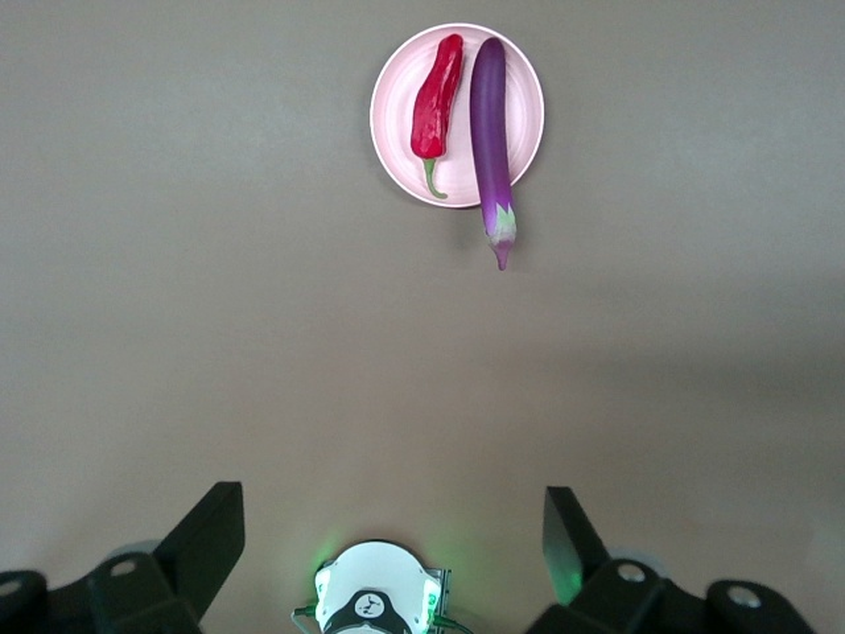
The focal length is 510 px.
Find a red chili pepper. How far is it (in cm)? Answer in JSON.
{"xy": [432, 106], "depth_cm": 57.0}
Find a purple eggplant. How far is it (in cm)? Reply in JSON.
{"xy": [489, 132], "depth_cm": 56.0}
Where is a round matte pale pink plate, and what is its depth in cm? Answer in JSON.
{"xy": [405, 69], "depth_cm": 58.1}
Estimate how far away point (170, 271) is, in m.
0.664
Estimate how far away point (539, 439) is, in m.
0.706
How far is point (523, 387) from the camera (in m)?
0.688
